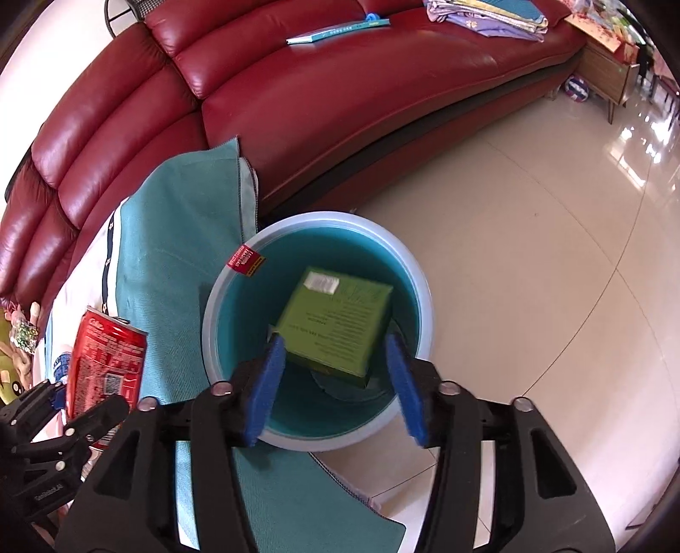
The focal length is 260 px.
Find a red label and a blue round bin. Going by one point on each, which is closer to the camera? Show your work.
Red label: pixel (247, 262), depth ~ 28.8 cm
Blue round bin: pixel (420, 306), depth ~ 20.6 cm
Compare the depths: 20.6 < 28.8
Closer to the camera: blue round bin
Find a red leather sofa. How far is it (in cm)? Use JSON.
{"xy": [298, 98], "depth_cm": 41.9}
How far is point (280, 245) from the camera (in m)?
0.29
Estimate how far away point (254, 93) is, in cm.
48.6
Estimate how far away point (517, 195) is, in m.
0.64
